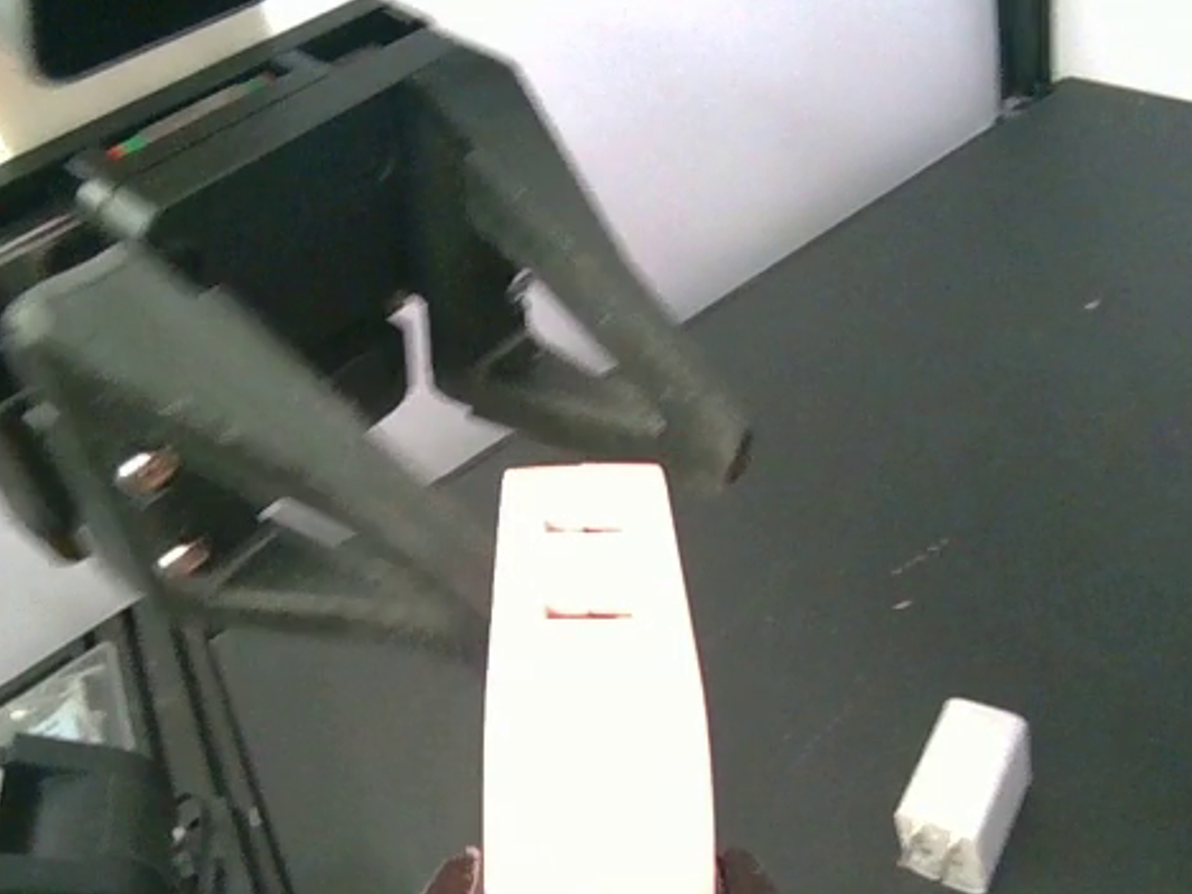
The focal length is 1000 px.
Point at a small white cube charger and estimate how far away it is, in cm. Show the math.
Pixel: (964, 795)
Edges: (929, 881), (998, 708)
Apparent size = sqrt((998 - 929)**2 + (881 - 708)**2) = 186 px
Physical size ~ 6.9 cm
Distance from the camera = focal length * physical size / apparent size = 1000 * 6.9 / 186 = 37.1 cm
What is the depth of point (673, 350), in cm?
15.4
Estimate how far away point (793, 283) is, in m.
0.663
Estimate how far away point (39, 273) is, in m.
0.140
